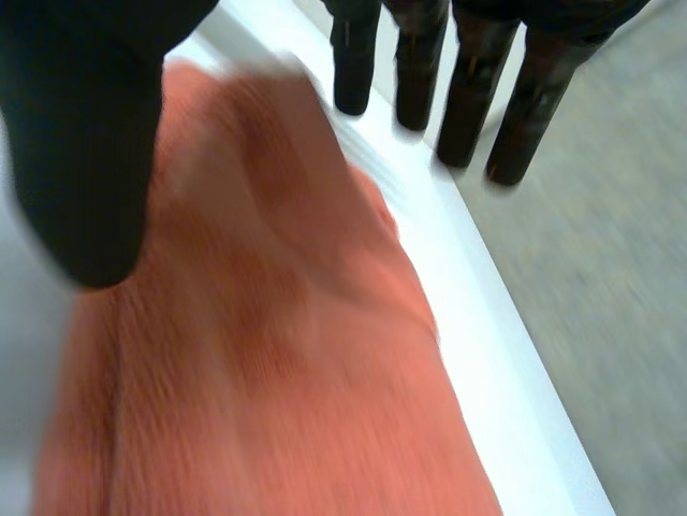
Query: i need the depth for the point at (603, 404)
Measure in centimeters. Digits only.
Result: 51.9
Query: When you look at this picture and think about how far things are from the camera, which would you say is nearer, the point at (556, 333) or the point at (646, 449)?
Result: point at (646, 449)
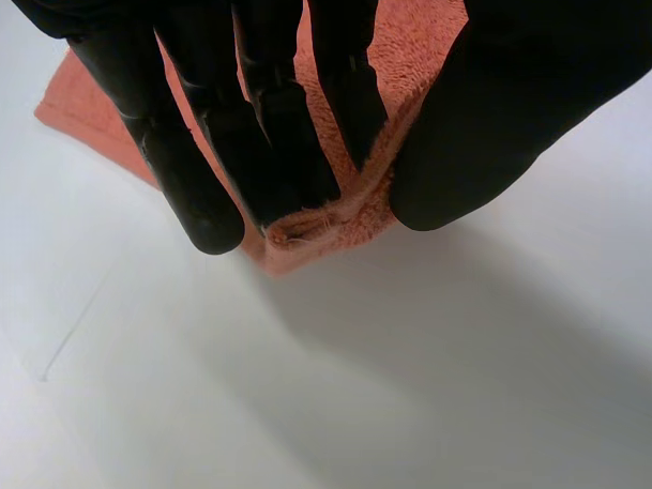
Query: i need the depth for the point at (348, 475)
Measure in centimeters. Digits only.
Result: 23.2
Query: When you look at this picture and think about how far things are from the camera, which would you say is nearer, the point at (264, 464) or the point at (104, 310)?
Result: point at (264, 464)
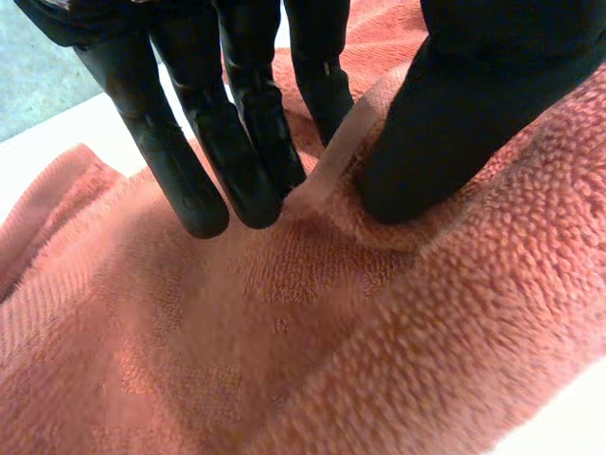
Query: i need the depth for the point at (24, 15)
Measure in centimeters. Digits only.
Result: 50.0
